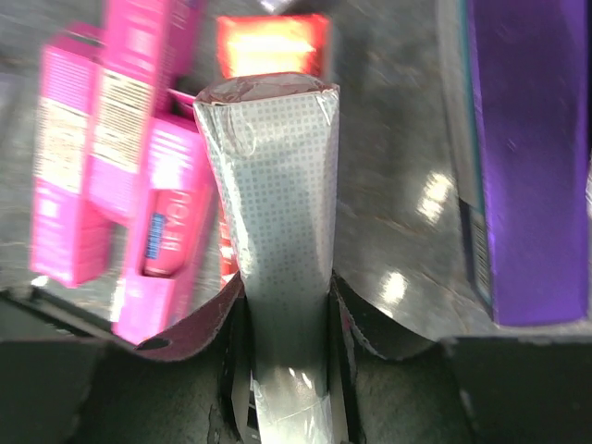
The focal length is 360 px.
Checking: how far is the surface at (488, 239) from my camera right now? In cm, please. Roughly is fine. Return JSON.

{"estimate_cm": 16}

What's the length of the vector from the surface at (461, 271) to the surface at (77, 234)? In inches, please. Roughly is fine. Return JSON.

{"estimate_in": 10}

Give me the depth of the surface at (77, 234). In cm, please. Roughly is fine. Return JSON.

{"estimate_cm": 25}

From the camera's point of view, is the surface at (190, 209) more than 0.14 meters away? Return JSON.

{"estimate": true}

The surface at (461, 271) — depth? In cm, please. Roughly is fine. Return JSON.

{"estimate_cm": 22}

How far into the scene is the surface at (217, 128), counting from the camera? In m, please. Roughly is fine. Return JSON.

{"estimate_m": 0.09}

